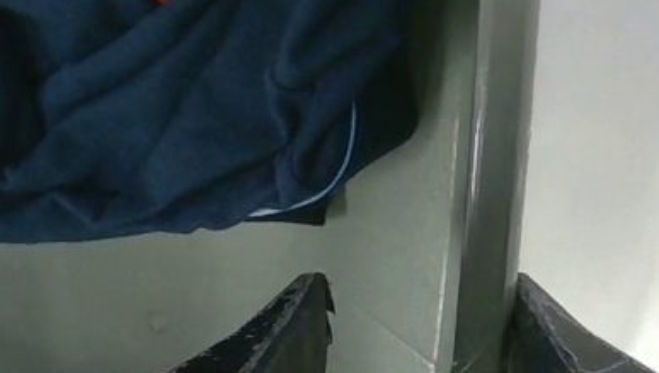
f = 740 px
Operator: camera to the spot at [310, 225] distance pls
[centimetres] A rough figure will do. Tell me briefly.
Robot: About 20 cm from the camera.
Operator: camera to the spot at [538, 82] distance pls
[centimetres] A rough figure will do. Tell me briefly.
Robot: About 17 cm from the camera.
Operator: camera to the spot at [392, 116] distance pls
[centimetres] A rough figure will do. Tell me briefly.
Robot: About 18 cm from the camera.
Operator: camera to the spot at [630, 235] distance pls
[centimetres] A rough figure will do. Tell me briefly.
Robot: About 17 cm from the camera.
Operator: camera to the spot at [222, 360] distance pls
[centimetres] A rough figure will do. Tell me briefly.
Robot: About 10 cm from the camera.
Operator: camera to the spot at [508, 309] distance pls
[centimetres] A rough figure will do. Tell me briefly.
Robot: About 12 cm from the camera.
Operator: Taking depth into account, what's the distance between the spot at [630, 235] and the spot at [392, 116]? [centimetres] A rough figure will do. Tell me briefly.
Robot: It's about 6 cm.
